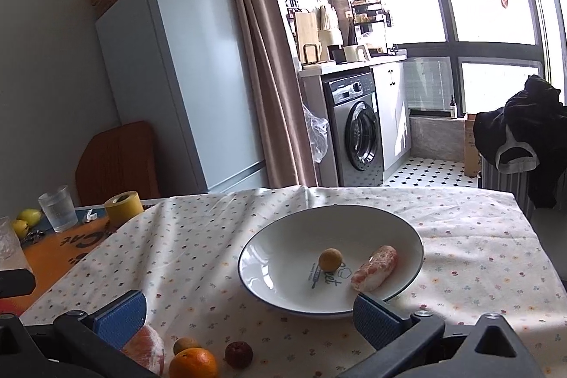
Prompt: To shift the view from the dark red fruit seen at 239,353 toward the small round brown fruit seen at 329,259, should the camera pan right or left?
Response: right

Prompt: From the camera's view, the space between the small round brown fruit seen at 329,259 and the dark red fruit seen at 239,353 lies on which side of the small round brown fruit seen at 329,259, left or right?
Response: left

